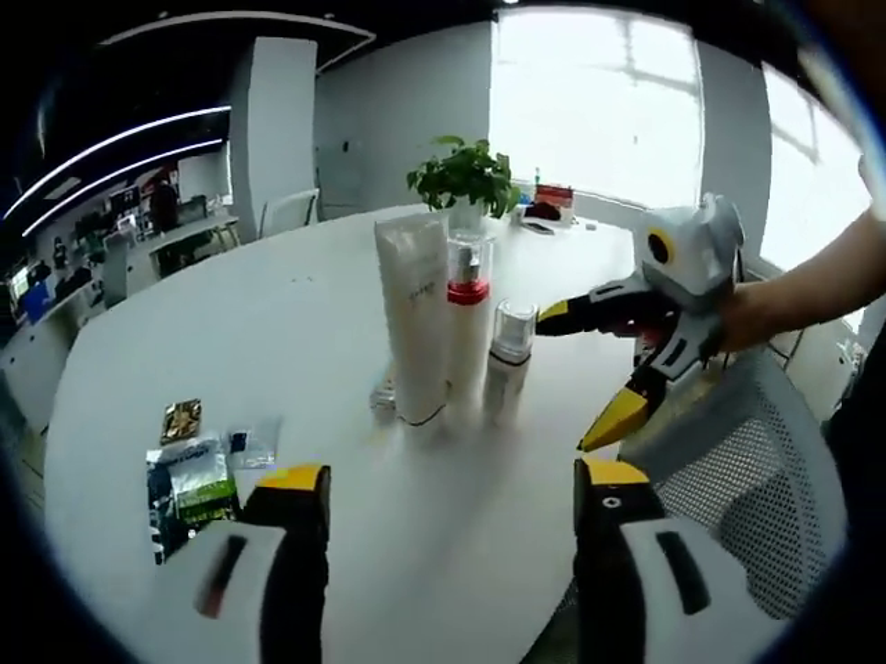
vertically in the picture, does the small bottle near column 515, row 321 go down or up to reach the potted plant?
Up.
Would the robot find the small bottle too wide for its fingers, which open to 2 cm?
Yes.
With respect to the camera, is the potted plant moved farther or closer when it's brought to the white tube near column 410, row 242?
Closer.
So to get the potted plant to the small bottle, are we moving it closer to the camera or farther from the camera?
Closer.
